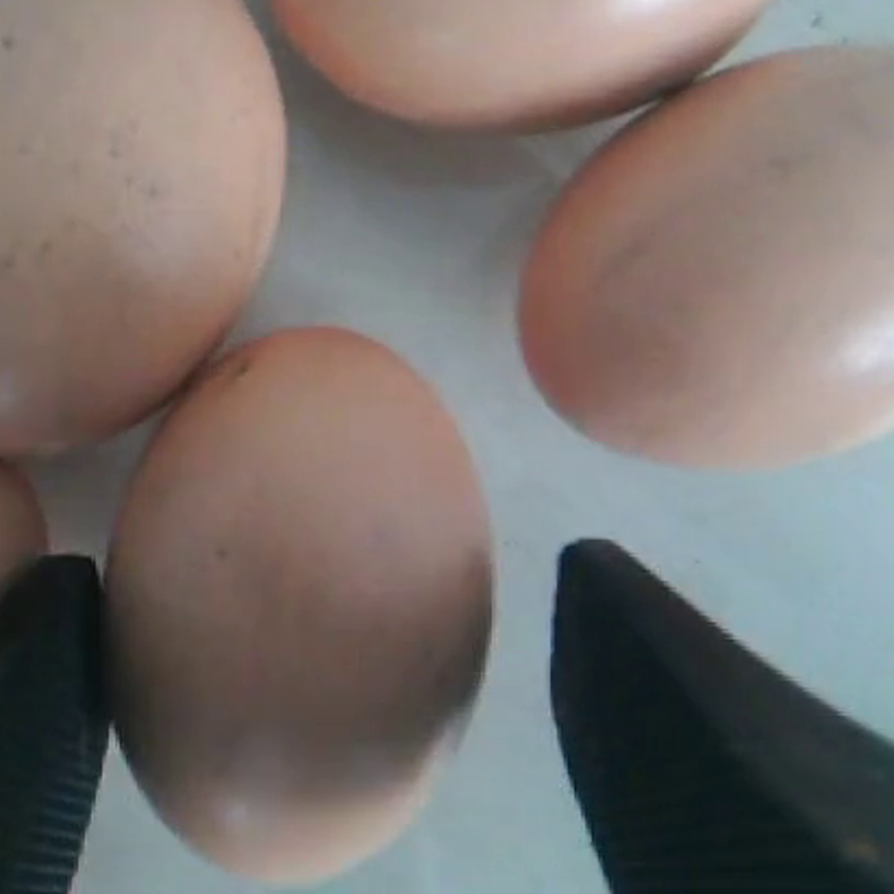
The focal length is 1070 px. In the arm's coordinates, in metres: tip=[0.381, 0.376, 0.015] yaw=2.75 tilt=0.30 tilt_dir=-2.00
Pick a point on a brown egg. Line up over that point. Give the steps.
Brown egg: at (303, 566)
Where the gripper would land: (325, 627)
Offset right in the image ~ -0.003 m
Offset up in the image ~ 0.012 m
Image right, in the arm's axes = (cos(yaw), sin(yaw)) = (cos(2.75), sin(2.75)) = (-0.924, 0.382)
Image up, in the arm's axes = (-sin(yaw), cos(yaw)) = (-0.382, -0.924)
Move = offset right * image right + offset up * image up = -0.003 * (-0.924, 0.382) + 0.012 * (-0.382, -0.924) = (-0.002, -0.012) m
Target = tip + move = (0.381, 0.376) + (-0.002, -0.012) = (0.379, 0.364) m
Length of the move = sqrt((-0.002)**2 + (-0.012)**2) = 0.012 m
Lined up already (within 0.02 m)? 0.012 < 0.02, so yes
